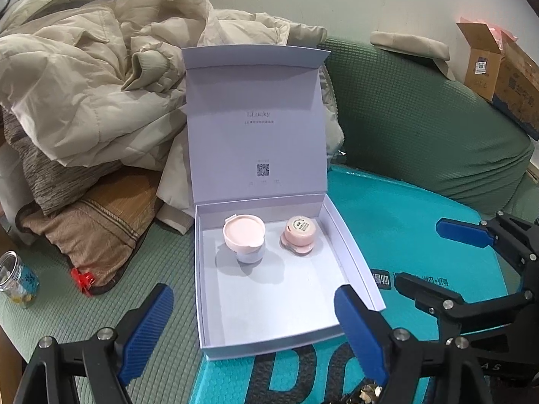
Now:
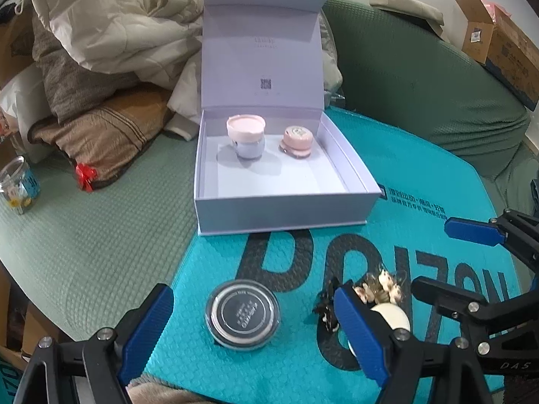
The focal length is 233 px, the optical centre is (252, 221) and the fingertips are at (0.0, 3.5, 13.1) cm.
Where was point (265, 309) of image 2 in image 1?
out of view
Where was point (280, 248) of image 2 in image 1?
[285, 367]
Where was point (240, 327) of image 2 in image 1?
out of view
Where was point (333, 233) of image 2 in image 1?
[335, 343]
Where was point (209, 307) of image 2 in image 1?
out of view
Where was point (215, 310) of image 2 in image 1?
out of view
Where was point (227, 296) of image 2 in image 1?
out of view
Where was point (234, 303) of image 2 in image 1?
out of view
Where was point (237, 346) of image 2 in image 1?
out of view
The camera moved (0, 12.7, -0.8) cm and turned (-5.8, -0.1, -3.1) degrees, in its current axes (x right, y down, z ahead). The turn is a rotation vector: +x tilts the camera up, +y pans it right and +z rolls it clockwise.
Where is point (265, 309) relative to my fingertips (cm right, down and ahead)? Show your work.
Match in image 1: out of view, so can't triangulate
Depth by eye ≈ 18.4 cm
Right of the camera ≈ 1.1 cm
Down from the camera ≈ 7.3 cm
Offset = (right, down, depth) − fingertips = (1.1, 7.3, 18.4) − (0.0, 3.5, 13.1) = (1.1, 3.8, 5.3) cm
Would closing now pinch that exact spot? no
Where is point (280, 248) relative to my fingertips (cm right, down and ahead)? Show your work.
Match in image 1: (285, 367)
Lens distortion: too large to triangulate
Depth by eye ≈ 27.5 cm
Right of the camera = (x − centre x) × depth / focal length = (280 − 252) × 27.5 / 233 = 3.3 cm
Down from the camera = (y − centre y) × depth / focal length = (248 − 221) × 27.5 / 233 = 3.2 cm
Offset = (right, down, depth) − fingertips = (3.3, 3.2, 27.5) − (0.0, 3.5, 13.1) = (3.3, -0.3, 14.4) cm
Would closing now pinch that exact spot? no
